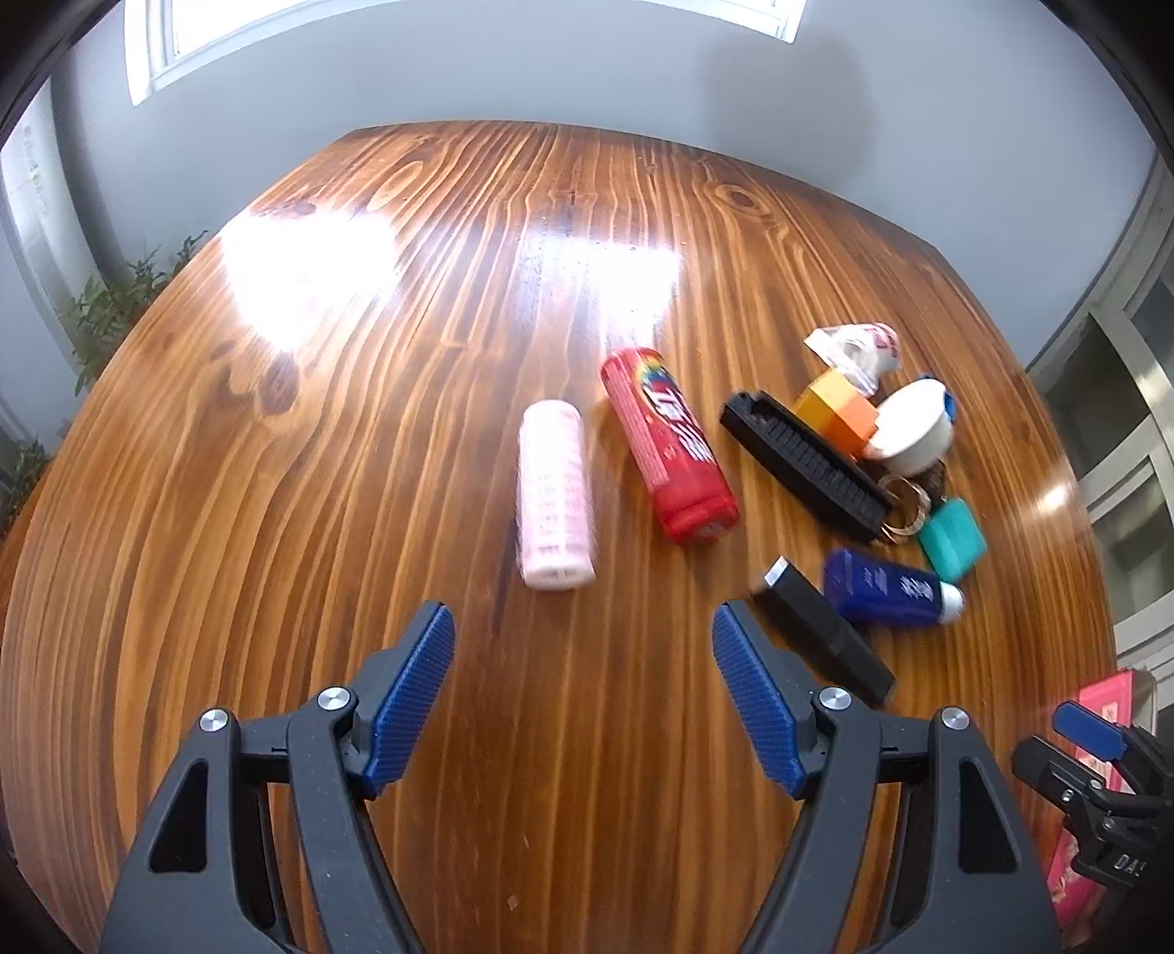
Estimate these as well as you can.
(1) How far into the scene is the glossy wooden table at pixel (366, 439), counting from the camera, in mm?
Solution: About 196 millimetres
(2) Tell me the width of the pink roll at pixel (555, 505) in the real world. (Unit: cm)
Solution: About 2.8 centimetres
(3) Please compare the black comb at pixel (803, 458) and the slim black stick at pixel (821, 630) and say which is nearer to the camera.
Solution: The slim black stick
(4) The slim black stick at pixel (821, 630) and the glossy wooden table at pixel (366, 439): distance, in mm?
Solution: About 217 millimetres
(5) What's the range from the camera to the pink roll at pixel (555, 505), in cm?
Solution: About 16.3 centimetres
